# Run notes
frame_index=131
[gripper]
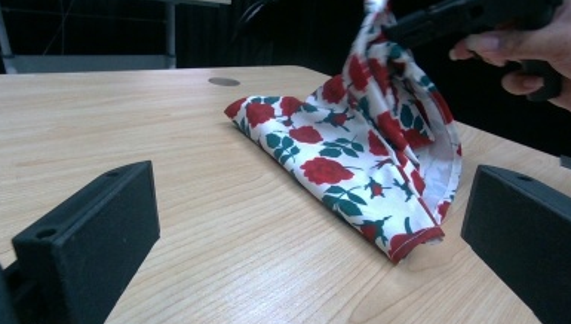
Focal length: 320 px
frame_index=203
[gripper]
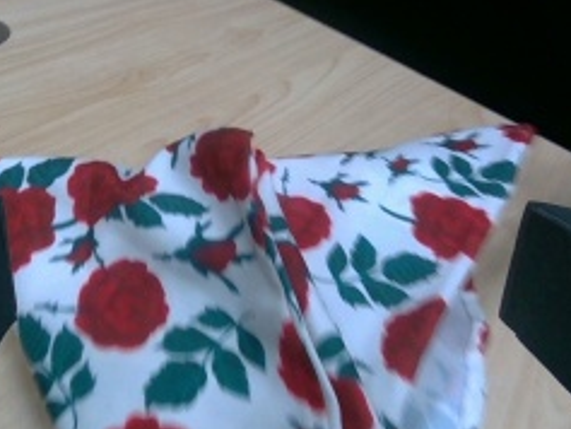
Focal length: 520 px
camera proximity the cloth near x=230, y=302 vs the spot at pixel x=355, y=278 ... The cloth near x=230, y=302
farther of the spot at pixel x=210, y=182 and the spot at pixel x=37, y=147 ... The spot at pixel x=37, y=147
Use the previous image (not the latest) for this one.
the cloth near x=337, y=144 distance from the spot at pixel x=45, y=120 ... 27.1 centimeters
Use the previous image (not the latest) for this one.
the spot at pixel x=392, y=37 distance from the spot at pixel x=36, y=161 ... 29.5 centimeters
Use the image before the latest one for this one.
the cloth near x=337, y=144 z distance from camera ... 28.5 centimeters
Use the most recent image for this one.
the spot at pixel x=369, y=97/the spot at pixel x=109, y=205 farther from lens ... The spot at pixel x=369, y=97
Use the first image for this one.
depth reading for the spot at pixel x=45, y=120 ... 29.5 centimeters
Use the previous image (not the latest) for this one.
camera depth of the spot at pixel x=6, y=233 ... 16.8 centimeters
